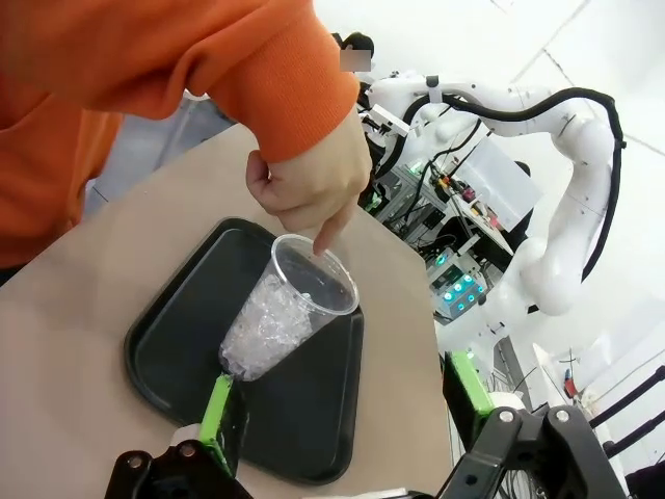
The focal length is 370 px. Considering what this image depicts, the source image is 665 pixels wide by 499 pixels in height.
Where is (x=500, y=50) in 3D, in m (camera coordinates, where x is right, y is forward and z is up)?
(1.661, 3.193, 2.288)

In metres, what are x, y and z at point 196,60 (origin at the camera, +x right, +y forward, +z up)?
(-0.071, 0.157, 0.104)

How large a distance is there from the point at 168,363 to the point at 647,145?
4.324 m

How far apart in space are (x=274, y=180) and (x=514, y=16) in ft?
13.621

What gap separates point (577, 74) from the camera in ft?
10.315

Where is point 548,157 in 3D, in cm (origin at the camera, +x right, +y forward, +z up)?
(231.1, 361.4, 125.7)

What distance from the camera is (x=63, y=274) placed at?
306mm

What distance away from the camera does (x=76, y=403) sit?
249mm

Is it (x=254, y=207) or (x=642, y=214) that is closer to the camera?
(x=254, y=207)

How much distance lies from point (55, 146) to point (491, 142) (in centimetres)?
268.1

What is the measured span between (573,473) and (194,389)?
338 mm

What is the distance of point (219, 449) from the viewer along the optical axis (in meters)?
0.103

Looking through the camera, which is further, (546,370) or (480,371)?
(546,370)

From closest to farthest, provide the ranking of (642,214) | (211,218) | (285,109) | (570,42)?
1. (285,109)
2. (211,218)
3. (642,214)
4. (570,42)

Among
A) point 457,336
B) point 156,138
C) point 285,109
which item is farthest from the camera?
point 156,138

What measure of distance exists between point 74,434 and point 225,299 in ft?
0.806

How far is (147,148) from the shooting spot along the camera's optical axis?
2014 mm

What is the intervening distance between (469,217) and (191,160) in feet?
7.290

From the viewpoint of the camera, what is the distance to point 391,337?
638mm

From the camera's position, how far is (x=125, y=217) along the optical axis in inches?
16.18

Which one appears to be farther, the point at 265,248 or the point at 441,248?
the point at 441,248

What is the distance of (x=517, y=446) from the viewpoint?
0.093 metres

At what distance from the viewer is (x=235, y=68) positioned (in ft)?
0.554
